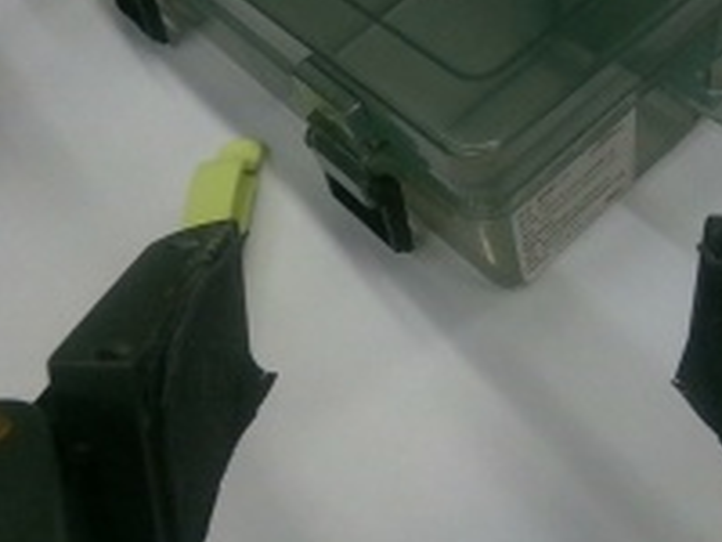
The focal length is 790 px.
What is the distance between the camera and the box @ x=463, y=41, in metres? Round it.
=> 0.15
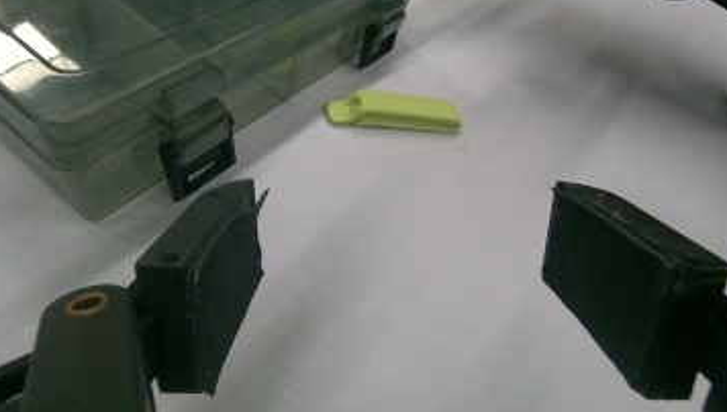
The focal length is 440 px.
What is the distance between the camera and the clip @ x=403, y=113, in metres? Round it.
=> 0.20
